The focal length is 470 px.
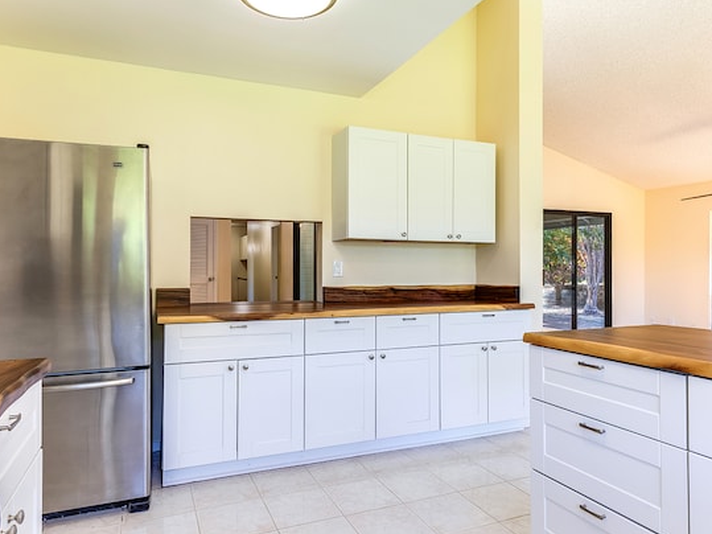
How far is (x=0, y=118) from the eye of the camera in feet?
8.51

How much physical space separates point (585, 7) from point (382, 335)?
2888mm

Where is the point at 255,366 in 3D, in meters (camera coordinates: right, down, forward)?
(-0.54, 0.54, 2.51)

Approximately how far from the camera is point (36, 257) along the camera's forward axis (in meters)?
2.00

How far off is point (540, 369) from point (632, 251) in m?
5.82

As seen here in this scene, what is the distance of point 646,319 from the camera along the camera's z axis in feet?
21.9

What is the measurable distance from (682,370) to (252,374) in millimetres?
1920

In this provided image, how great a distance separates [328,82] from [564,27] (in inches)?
81.4

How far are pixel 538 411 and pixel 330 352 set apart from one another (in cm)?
123

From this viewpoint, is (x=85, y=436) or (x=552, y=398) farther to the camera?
(x=85, y=436)

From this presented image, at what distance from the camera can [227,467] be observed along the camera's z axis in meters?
2.52

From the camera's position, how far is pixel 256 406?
2.52 metres

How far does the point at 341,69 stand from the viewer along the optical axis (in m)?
2.90

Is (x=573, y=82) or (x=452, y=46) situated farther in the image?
(x=573, y=82)

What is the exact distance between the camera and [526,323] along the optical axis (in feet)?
10.6

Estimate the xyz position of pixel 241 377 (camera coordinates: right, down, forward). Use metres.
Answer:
(-0.61, 0.59, 2.48)

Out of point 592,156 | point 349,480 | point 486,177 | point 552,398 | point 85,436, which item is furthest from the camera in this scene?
point 592,156

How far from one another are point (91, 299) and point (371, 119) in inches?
89.1

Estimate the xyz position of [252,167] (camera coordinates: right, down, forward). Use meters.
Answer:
(-0.69, -0.67, 3.12)

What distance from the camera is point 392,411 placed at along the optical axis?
283 cm

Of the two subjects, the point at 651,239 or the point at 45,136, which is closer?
the point at 45,136

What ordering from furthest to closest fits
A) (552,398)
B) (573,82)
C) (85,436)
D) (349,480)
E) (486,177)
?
1. (573,82)
2. (486,177)
3. (349,480)
4. (85,436)
5. (552,398)

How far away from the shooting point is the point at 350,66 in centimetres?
286
